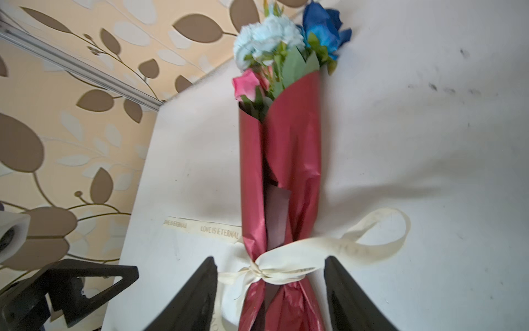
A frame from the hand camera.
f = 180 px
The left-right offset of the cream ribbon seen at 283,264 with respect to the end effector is 0.016 m to the right.
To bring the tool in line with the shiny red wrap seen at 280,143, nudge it right.
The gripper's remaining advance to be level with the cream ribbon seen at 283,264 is 0.067 m.
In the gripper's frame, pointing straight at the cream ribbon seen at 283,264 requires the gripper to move down.
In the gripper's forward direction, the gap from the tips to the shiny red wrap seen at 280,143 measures 0.151 m.
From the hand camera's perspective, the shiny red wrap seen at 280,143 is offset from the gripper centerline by 0.004 m up.
